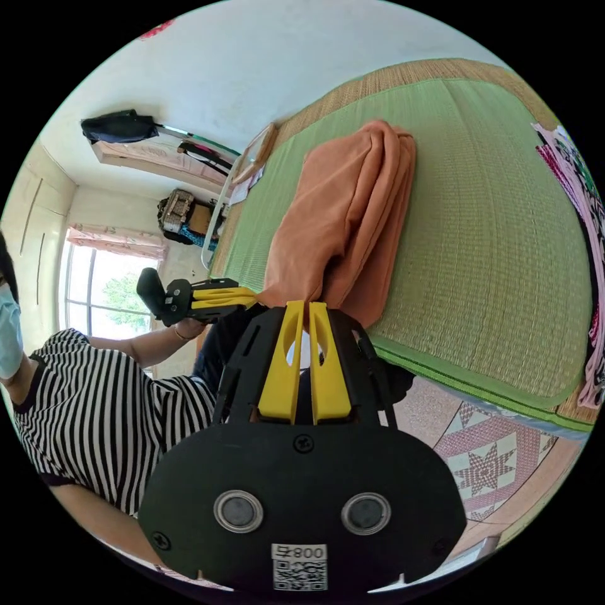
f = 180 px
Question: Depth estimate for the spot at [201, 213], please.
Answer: 200.7 cm.

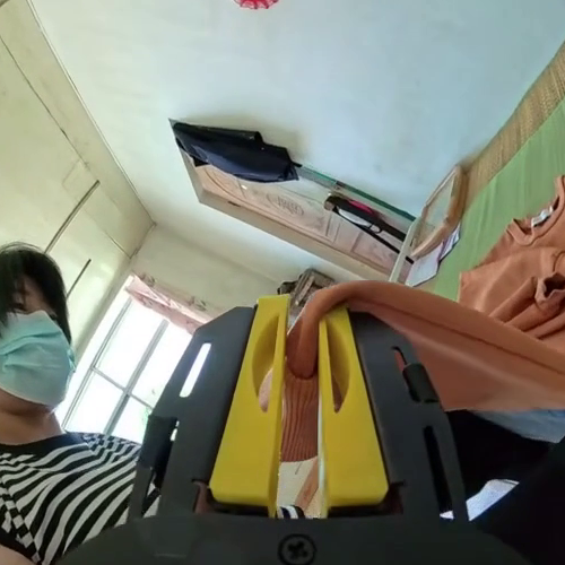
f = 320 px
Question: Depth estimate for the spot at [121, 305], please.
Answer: 357.5 cm.

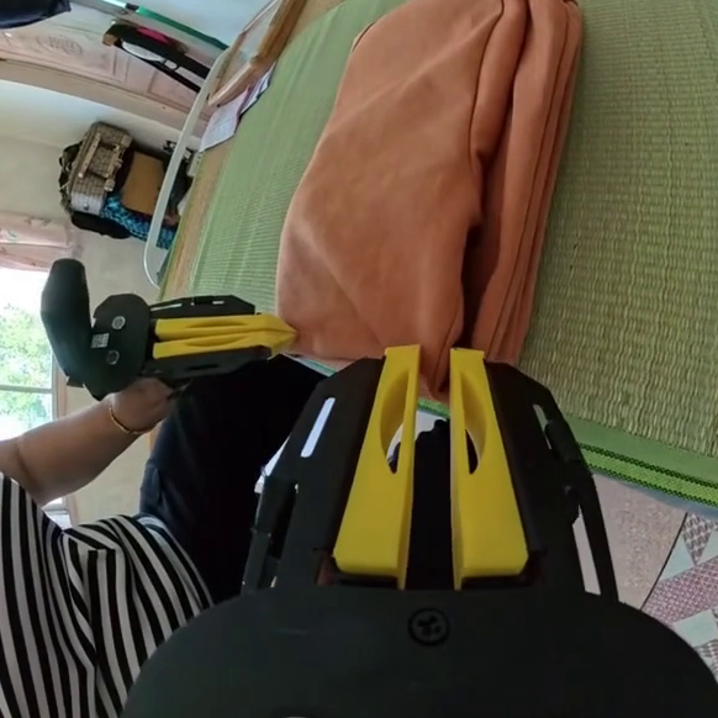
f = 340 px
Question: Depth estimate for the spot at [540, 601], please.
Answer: 4.3 cm.

